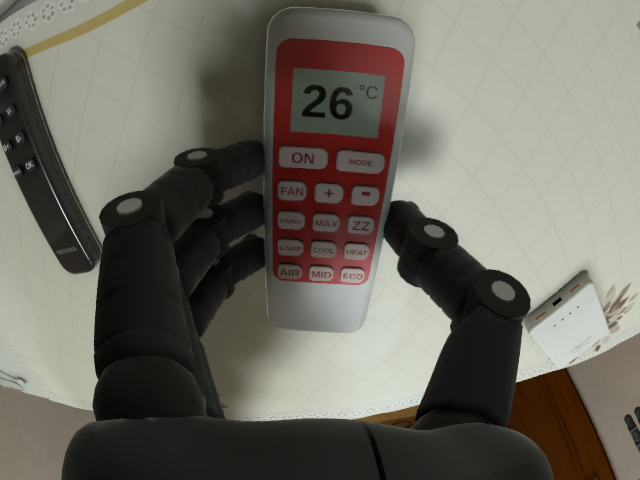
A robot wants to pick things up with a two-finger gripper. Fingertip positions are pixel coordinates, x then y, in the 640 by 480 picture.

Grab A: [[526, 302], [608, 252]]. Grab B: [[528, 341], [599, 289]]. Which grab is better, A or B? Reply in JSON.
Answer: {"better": "B", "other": "slips"}

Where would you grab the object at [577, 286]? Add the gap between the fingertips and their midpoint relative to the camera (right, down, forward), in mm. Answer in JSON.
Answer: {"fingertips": [[534, 350], [603, 296]], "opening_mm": 90, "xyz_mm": [246, 83, 245]}

